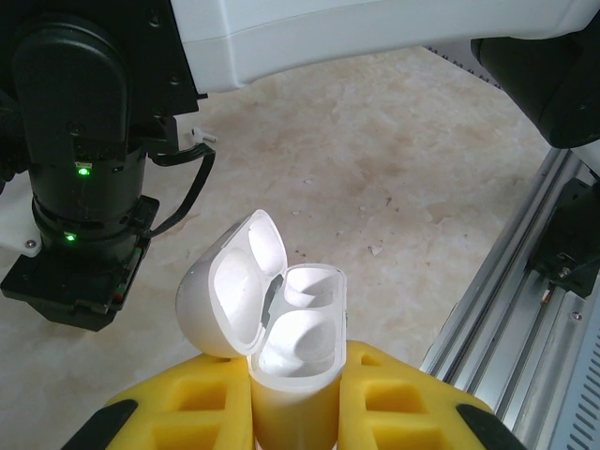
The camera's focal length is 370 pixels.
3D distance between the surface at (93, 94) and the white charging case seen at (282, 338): 10 cm.
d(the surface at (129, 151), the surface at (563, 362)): 43 cm.
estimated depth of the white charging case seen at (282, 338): 8 cm.
